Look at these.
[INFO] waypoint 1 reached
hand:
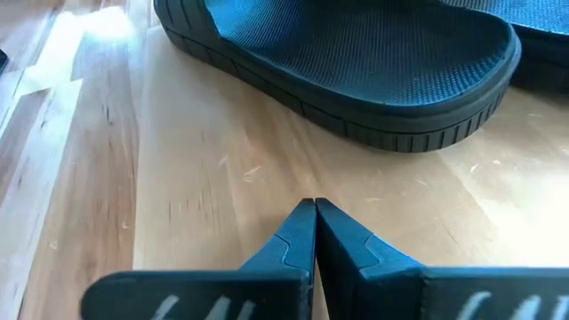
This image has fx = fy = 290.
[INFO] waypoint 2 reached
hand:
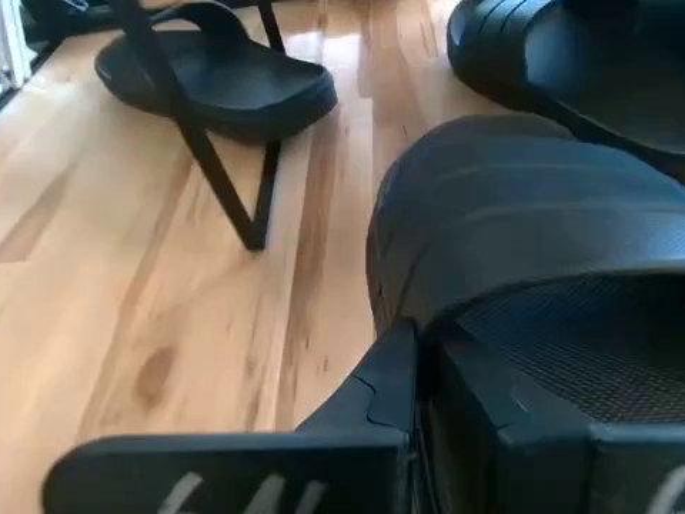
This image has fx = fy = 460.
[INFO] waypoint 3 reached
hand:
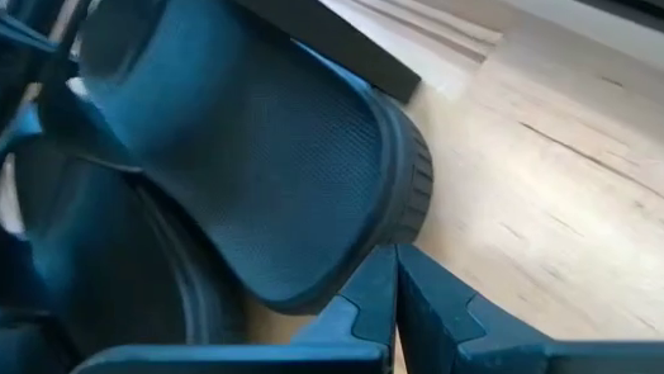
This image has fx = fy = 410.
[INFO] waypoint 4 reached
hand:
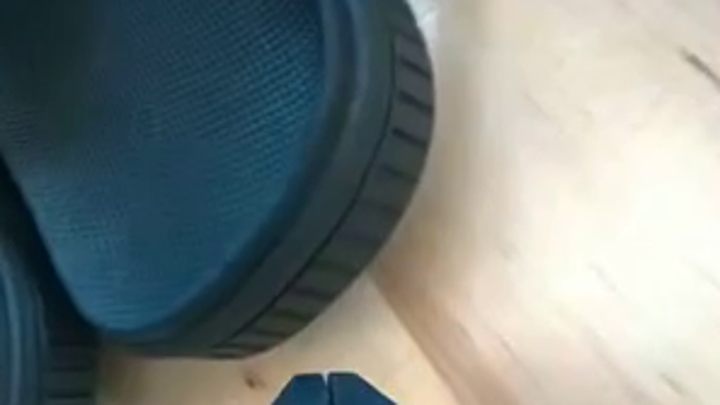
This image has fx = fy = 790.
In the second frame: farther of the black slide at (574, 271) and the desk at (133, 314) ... the desk
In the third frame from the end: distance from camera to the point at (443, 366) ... 83 millimetres
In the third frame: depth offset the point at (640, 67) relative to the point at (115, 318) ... -86 millimetres
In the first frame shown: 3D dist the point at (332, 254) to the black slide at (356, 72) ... 79 millimetres
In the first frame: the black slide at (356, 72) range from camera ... 122 millimetres
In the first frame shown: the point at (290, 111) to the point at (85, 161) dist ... 109 millimetres
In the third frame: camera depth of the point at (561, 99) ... 116 millimetres
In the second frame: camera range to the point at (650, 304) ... 137 millimetres
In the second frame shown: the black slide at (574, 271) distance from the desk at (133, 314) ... 238 millimetres
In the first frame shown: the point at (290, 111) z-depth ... 150 millimetres
